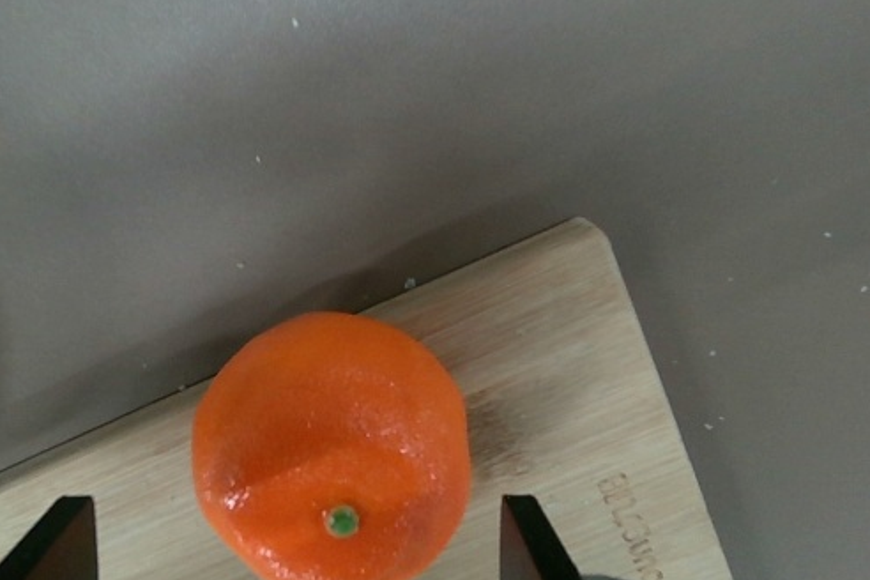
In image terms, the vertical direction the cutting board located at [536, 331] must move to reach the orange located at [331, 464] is down.
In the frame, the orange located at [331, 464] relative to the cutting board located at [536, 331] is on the left.
